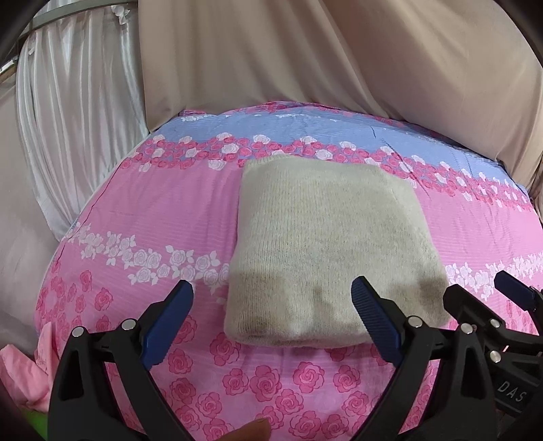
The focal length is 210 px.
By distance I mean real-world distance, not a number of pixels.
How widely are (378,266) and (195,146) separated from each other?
43.0cm

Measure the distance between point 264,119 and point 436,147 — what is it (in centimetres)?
51.9

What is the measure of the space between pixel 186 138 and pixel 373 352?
0.556 metres

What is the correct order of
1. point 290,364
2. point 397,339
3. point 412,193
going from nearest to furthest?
1. point 397,339
2. point 290,364
3. point 412,193

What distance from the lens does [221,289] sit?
0.233 m

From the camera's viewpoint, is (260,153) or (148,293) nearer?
(148,293)

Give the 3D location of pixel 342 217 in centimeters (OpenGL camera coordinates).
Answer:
(7.2, 0.3, -20.0)

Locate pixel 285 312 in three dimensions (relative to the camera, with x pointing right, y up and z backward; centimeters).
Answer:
(1.2, -7.1, -15.1)

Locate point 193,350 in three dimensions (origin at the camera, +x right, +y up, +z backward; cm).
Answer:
(-8.4, -14.1, -18.5)

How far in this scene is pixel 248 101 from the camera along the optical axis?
58.0 cm

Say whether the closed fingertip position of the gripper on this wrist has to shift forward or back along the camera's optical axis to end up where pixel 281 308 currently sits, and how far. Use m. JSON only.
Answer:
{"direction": "forward", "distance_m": 0.022}

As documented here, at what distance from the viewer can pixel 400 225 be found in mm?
196

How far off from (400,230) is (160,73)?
0.617 meters

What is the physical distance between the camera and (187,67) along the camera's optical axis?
0.449m

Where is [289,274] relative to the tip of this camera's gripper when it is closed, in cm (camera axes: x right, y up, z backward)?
(1.6, -0.9, -3.7)

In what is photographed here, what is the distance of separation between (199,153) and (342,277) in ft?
1.237

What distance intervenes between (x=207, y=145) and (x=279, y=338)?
1.365 ft

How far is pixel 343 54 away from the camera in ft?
1.286

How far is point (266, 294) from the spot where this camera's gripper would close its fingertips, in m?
0.035

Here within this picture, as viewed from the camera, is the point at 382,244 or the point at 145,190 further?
the point at 145,190

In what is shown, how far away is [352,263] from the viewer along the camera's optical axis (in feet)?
0.575

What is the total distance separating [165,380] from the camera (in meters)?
0.158

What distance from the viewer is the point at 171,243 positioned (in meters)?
0.273

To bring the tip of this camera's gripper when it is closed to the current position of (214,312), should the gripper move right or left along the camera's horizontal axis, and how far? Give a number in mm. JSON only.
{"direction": "left", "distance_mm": 62}

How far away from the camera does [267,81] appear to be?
0.520m

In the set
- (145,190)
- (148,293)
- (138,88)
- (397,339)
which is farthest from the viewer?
(138,88)

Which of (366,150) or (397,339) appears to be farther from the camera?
(366,150)
